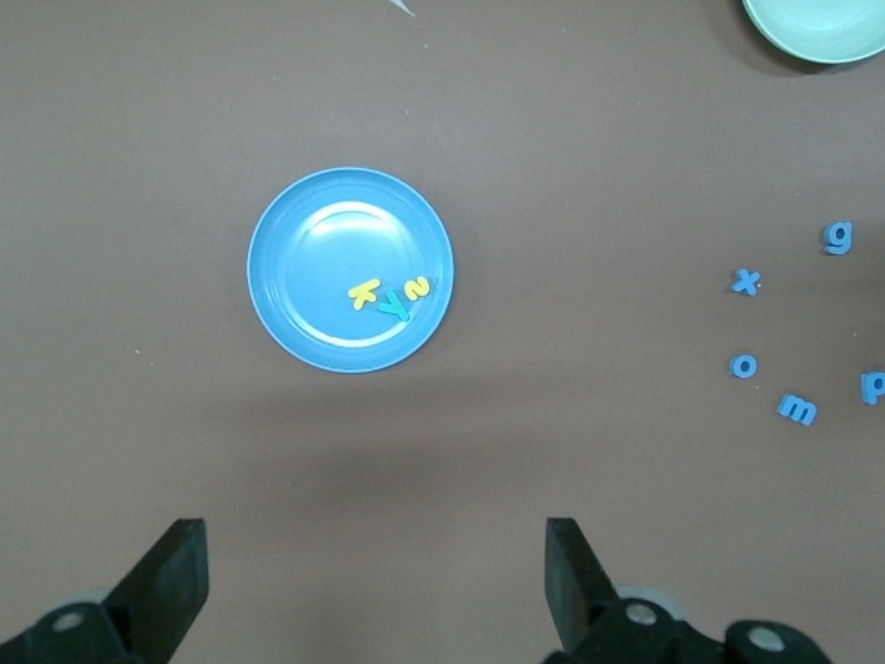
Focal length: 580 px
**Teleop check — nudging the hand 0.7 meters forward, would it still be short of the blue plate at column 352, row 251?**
no

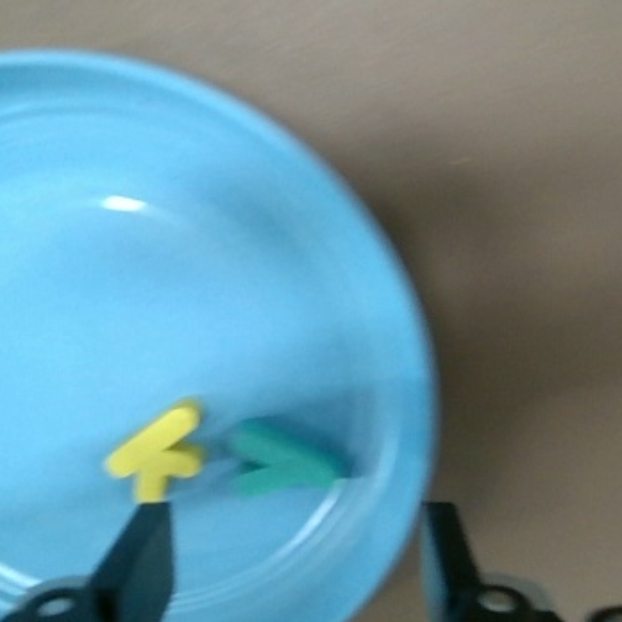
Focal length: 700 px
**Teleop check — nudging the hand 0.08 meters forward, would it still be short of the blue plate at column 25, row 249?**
no

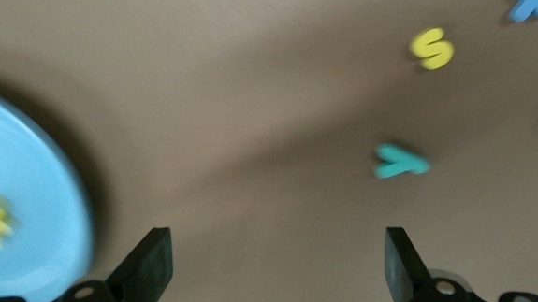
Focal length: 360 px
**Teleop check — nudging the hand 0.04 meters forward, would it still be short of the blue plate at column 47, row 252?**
yes

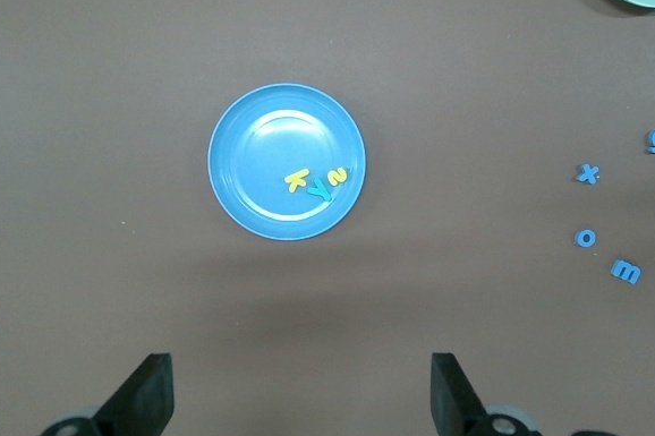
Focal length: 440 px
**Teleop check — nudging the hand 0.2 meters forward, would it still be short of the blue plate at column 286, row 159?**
yes

